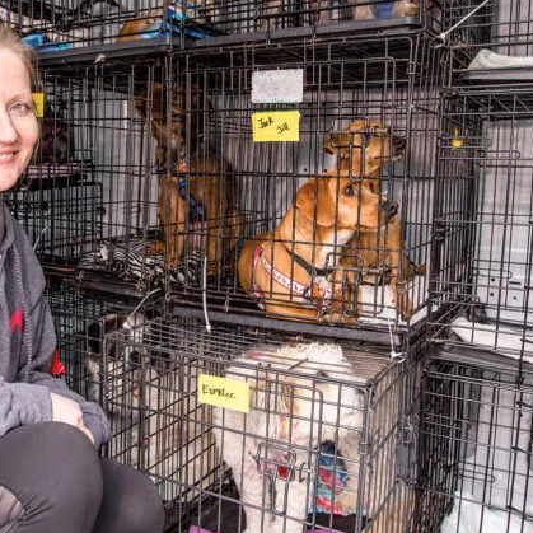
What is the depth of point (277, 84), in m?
1.979
